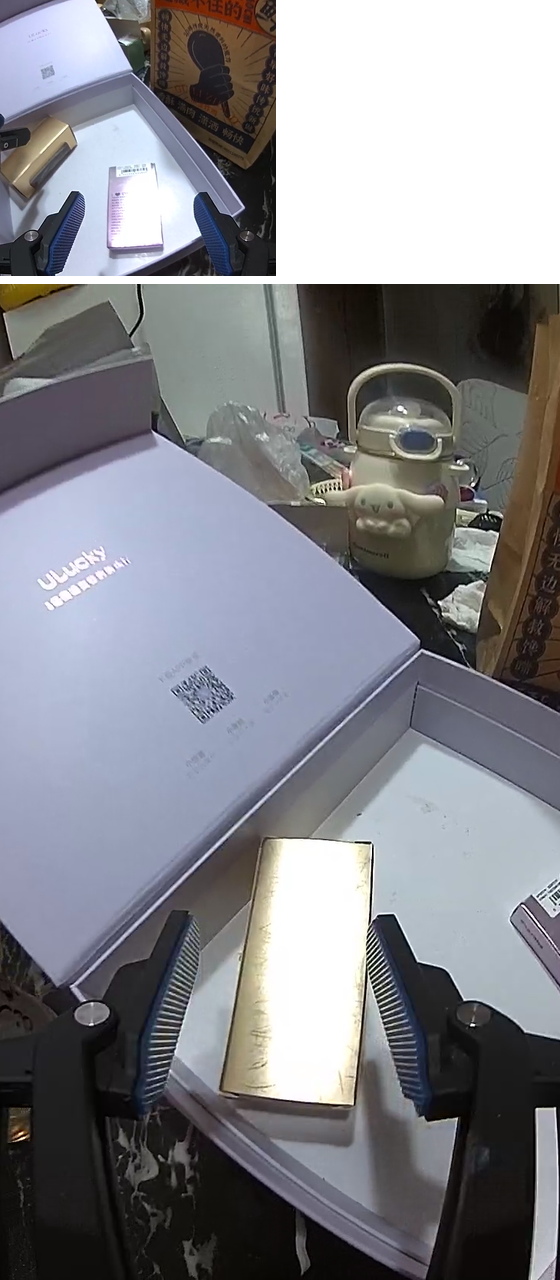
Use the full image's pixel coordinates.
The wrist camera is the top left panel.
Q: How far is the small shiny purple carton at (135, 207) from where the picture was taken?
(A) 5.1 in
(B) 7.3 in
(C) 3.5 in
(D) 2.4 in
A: B
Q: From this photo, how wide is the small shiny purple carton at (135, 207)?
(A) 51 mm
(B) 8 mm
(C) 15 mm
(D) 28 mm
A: A
